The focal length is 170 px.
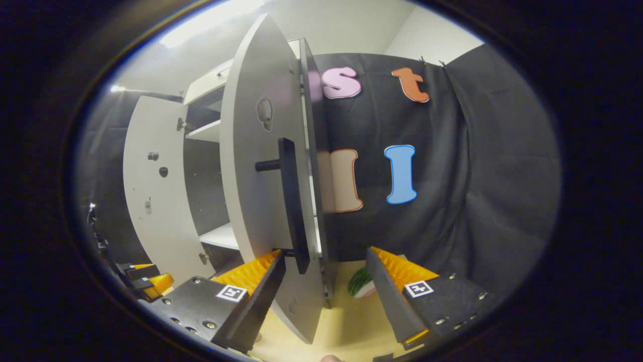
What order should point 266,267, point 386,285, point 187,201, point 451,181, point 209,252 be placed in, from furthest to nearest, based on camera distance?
point 451,181 > point 209,252 > point 187,201 > point 266,267 > point 386,285

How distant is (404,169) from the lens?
599 millimetres

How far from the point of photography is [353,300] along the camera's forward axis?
0.442 meters

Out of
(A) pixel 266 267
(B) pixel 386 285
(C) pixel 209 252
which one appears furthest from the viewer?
(C) pixel 209 252

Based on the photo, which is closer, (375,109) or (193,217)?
(193,217)

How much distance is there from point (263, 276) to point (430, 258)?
0.870 metres

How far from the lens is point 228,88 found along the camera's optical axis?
95mm

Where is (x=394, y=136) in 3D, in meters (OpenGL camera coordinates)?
(0.303, 0.229, -0.591)

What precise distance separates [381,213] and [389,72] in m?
0.774

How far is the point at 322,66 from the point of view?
59.1 centimetres

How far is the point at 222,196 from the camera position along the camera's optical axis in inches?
24.43

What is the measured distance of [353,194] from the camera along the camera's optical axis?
0.662 meters

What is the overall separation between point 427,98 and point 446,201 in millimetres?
553

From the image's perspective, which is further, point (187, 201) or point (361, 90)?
point (361, 90)

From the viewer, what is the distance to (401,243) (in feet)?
2.089

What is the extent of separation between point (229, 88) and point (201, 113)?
64.1 cm

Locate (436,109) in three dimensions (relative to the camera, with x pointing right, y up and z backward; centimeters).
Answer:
(53.7, 40.0, -52.6)

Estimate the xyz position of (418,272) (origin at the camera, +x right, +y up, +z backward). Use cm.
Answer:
(6.9, -7.1, -8.3)

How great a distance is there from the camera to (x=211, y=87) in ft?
1.213

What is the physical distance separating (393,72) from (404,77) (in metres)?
0.058

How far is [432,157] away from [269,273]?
0.727 meters

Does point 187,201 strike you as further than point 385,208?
No

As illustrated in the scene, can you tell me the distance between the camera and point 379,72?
0.552m
